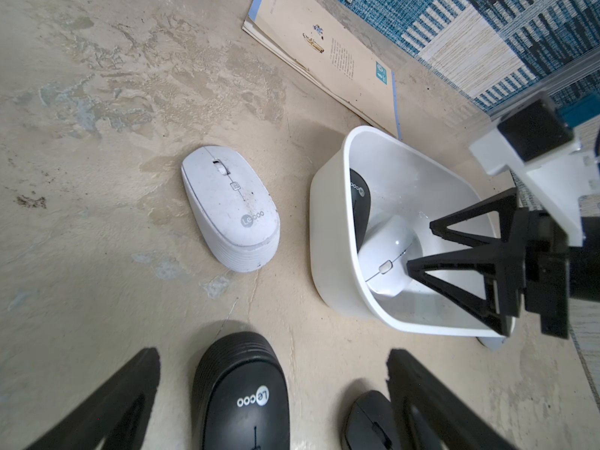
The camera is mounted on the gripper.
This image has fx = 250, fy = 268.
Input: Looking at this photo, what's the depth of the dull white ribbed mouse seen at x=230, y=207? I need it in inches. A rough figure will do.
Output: 7 in.
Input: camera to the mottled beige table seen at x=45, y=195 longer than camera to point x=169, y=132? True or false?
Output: False.
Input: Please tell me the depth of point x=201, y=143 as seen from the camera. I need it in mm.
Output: 205 mm.
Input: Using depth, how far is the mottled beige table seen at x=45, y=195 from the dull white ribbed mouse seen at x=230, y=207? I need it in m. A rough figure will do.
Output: 0.11 m.
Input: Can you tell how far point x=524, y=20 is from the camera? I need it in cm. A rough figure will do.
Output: 55 cm.
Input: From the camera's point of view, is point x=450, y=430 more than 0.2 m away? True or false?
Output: False.
